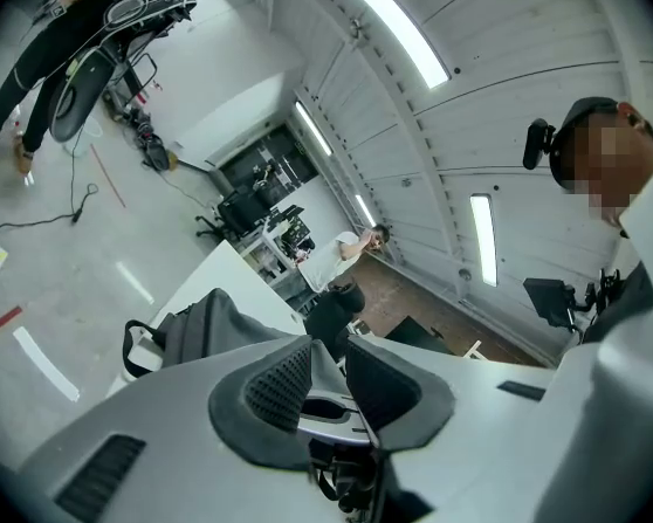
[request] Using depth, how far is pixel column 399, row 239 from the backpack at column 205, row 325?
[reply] ~440 cm.
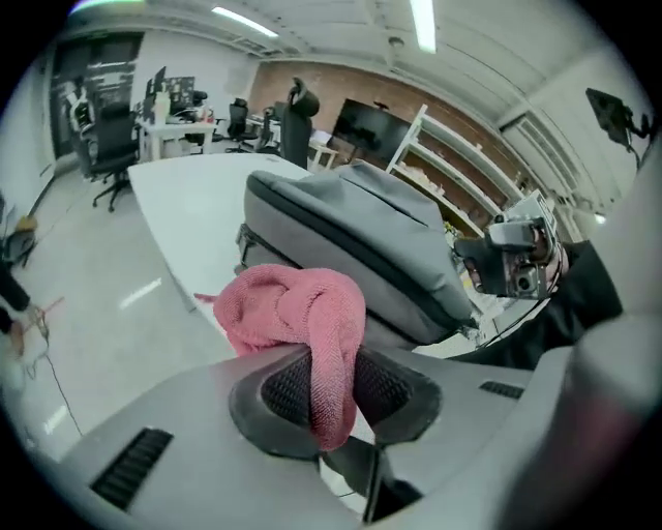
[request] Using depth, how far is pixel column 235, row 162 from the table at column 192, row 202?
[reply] ~32 cm.
